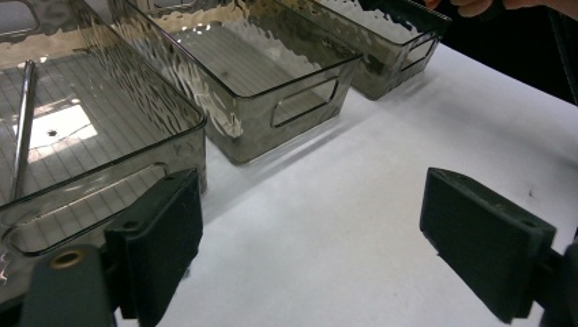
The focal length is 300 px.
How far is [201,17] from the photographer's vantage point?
424mm

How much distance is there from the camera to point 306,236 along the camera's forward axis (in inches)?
9.20

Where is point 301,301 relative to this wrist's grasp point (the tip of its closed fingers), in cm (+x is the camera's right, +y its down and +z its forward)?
(-0.1, 8.6, 8.6)

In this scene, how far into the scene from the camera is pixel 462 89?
0.438 meters

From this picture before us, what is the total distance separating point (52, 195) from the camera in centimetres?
14.3

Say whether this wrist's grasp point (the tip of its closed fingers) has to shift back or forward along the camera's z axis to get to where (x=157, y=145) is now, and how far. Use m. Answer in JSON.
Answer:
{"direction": "forward", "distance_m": 0.059}

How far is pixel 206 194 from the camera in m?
0.244

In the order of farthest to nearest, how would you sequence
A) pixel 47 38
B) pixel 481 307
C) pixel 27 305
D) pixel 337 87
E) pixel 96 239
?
pixel 47 38, pixel 337 87, pixel 481 307, pixel 96 239, pixel 27 305

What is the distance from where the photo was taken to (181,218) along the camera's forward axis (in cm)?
8.0

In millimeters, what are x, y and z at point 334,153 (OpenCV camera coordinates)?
(46, -11, 302)

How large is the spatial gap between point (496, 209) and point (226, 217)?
19.3 centimetres

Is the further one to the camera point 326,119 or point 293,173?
point 326,119

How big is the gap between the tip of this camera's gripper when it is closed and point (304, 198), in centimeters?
14.6

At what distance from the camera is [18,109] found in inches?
10.59

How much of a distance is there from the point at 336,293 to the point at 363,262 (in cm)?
3.4

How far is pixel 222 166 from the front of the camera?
26.6 cm

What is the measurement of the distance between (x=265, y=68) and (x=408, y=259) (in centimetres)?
27.7

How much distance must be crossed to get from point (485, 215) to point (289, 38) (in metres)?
0.332

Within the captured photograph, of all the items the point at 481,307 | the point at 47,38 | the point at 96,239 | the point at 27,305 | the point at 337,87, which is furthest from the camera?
the point at 47,38

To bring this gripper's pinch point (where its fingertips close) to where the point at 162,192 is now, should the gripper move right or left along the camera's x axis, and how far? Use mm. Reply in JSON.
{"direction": "left", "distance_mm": 43}

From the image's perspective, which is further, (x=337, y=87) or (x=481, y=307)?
(x=337, y=87)

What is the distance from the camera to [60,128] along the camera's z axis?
0.861 ft

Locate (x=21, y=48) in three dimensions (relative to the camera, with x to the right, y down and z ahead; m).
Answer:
(-0.282, -0.122, 0.309)

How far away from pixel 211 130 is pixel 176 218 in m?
0.204

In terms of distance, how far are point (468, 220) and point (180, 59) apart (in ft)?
0.824

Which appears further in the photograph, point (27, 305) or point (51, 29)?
point (51, 29)

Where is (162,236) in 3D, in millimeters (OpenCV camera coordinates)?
(-30, 17, 69)
